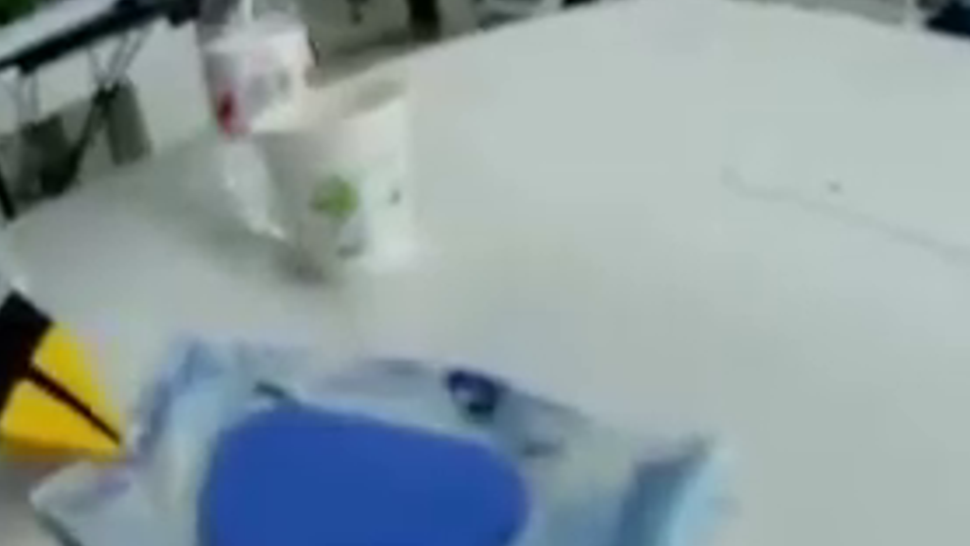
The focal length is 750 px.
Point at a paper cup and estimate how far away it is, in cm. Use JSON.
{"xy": [337, 145], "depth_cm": 30.0}
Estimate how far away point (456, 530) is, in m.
0.199
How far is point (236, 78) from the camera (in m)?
0.337
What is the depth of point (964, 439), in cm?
22.1
